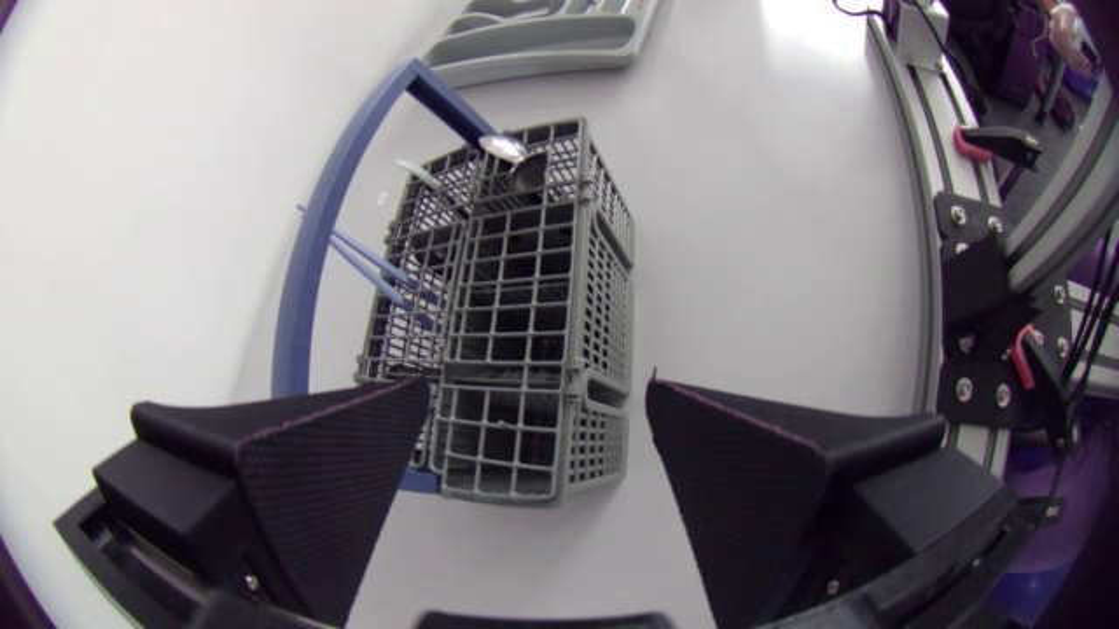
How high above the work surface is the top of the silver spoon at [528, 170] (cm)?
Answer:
14.4 cm
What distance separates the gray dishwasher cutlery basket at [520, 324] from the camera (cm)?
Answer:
20.4 cm
